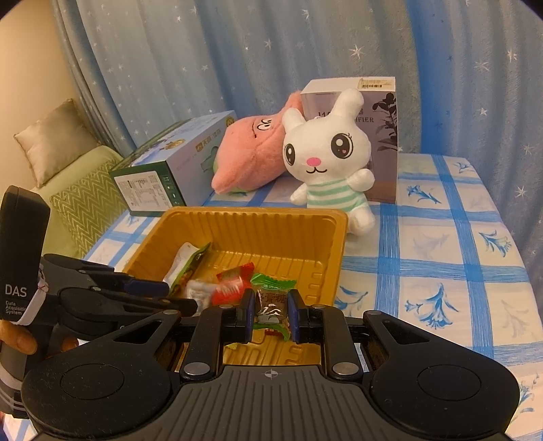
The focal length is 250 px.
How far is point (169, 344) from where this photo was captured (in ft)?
0.241

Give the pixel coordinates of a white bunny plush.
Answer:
[326, 163]

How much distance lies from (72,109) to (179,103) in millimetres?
938

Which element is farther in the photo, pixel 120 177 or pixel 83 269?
pixel 120 177

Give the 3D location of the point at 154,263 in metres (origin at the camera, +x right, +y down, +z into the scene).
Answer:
(-0.167, 0.041, 0.340)

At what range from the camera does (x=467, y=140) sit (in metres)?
0.402

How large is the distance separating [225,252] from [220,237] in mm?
26

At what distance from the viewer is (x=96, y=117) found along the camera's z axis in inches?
42.21

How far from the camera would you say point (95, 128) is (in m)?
1.121

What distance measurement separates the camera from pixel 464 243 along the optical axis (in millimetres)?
276

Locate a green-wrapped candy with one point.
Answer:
[273,305]

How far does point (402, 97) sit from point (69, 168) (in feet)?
4.728

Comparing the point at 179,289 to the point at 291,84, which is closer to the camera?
the point at 179,289

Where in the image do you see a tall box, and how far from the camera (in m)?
[377, 136], 0.309 m

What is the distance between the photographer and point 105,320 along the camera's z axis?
0.415 ft

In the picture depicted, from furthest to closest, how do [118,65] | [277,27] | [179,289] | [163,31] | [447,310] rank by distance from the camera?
[118,65]
[163,31]
[277,27]
[179,289]
[447,310]

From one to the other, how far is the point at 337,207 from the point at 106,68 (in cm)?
126.3

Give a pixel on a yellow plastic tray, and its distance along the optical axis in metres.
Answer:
(272,221), 0.315 metres

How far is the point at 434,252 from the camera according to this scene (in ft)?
0.925

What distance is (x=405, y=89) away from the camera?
39.5 centimetres

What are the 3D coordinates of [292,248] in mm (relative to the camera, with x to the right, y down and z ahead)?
(28, 18, 326)
